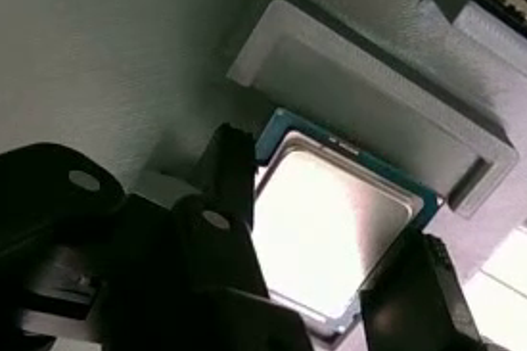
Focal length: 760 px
- From end to end, how long is the grey moulded parts tray at 303,62? Say it as you would aloud.
- six centimetres
